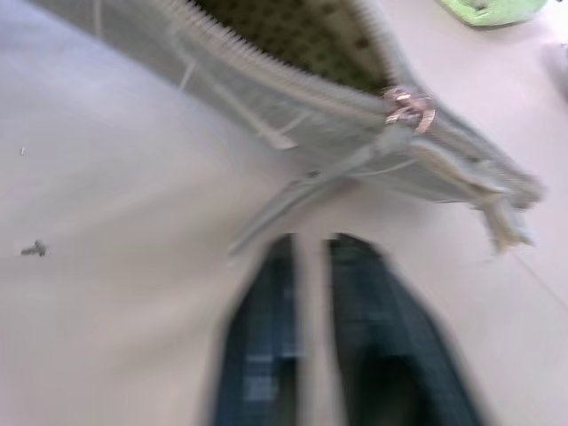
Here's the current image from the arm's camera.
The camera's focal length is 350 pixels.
Let me know the depth of the spot at pixel (430, 143). Answer: 88 mm
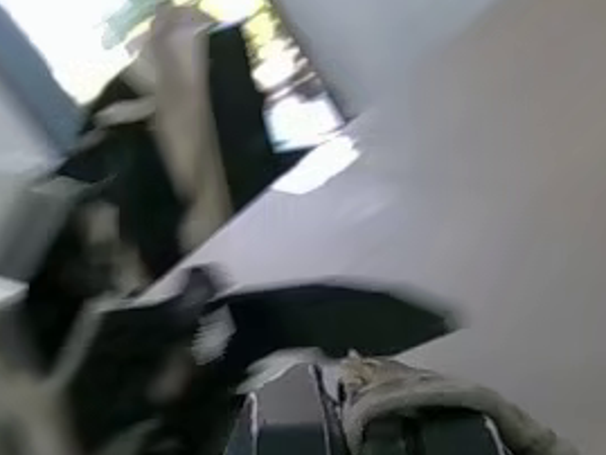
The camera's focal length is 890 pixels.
Let me know the depth of the spot at pixel (485, 449). Answer: 72 mm
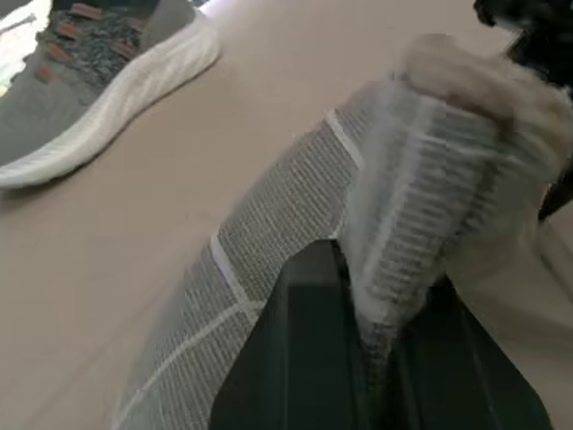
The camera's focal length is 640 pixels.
Let me know the depth of the spot at pixel (282, 177). Answer: 127 mm
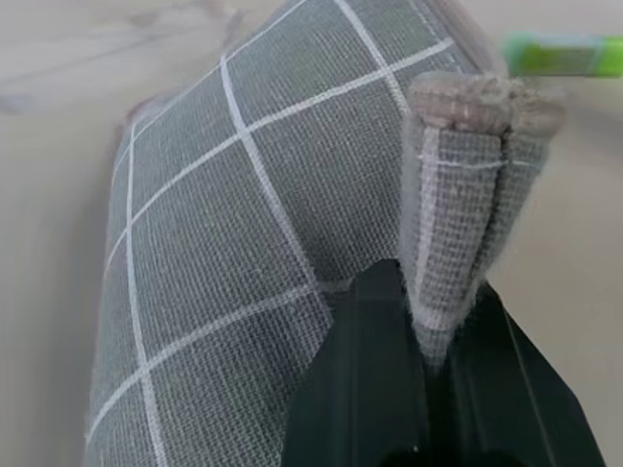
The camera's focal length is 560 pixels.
Let me know the depth of the spot at pixel (339, 141). Answer: 120 mm
